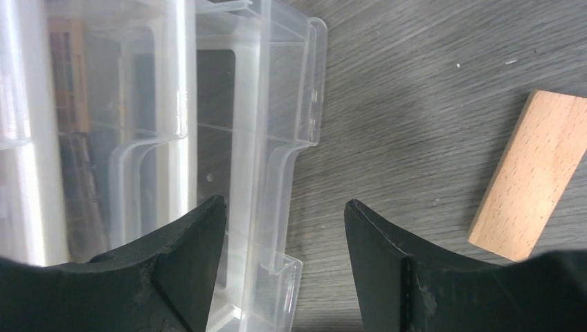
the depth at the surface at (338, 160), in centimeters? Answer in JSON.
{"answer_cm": 18.9}

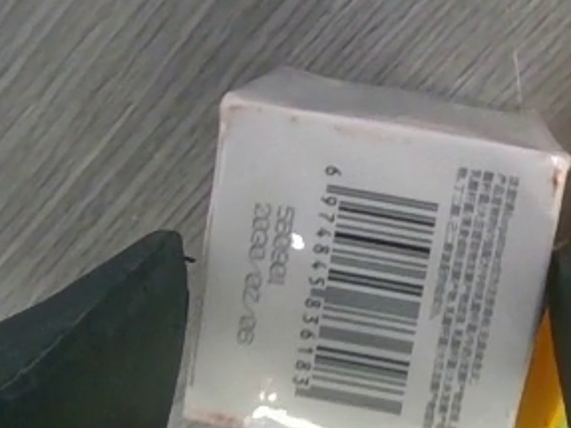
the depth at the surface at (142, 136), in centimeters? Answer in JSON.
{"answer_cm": 19.1}

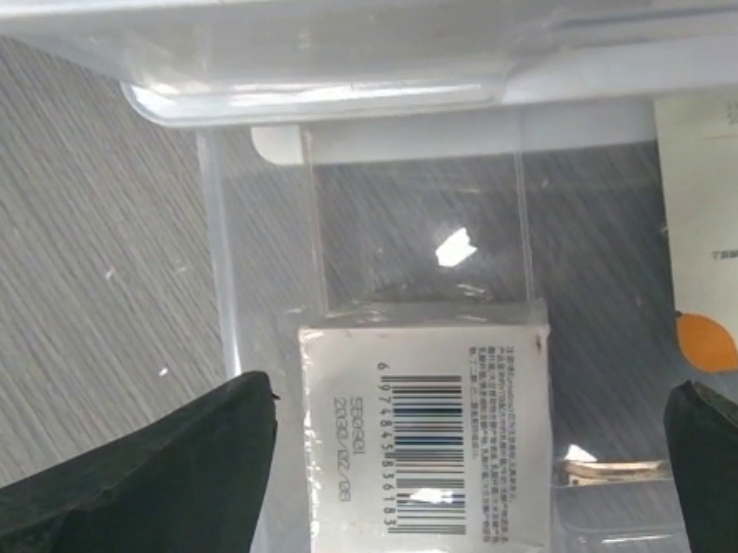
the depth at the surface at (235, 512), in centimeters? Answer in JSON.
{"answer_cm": 12.9}

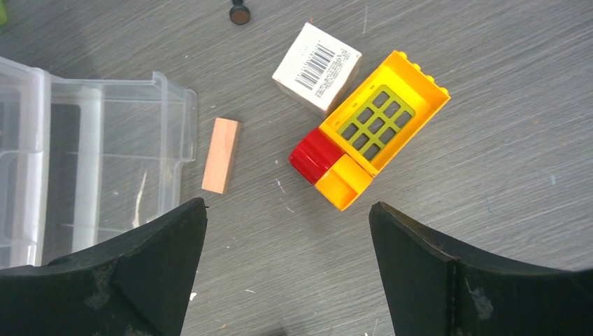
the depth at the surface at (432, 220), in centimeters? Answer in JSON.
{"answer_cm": 28.7}

